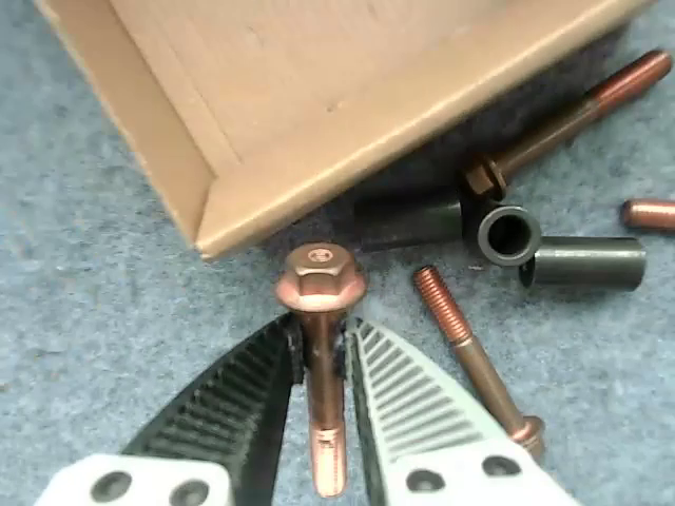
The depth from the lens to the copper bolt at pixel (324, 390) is 13.2 centimeters.
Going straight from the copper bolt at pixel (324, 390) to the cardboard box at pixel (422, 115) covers 7.7 centimeters.
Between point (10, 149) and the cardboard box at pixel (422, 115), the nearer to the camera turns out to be the cardboard box at pixel (422, 115).
